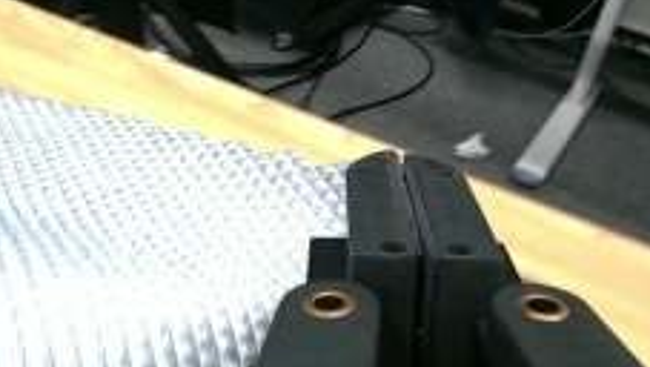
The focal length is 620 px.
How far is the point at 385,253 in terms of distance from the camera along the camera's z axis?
78 millimetres

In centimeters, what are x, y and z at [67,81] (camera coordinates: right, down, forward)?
(-18.3, -7.2, 44.9)

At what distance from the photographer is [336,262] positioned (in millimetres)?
87

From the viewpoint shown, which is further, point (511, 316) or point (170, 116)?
point (170, 116)

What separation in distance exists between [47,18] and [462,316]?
525mm

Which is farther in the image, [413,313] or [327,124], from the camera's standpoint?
[327,124]

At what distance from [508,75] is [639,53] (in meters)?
0.42

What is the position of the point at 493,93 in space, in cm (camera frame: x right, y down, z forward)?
(43.6, -23.2, 159.0)

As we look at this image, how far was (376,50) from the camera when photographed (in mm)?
1722

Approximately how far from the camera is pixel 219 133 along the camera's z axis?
414 millimetres

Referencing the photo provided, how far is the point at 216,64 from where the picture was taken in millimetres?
1459

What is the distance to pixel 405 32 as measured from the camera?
1.80 meters

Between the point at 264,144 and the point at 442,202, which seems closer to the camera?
the point at 442,202

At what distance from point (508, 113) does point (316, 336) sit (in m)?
1.54

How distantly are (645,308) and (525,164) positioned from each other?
1.04m

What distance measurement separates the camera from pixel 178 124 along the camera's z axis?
1.393ft

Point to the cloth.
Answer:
[30, 230]

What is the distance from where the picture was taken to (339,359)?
0.201 ft
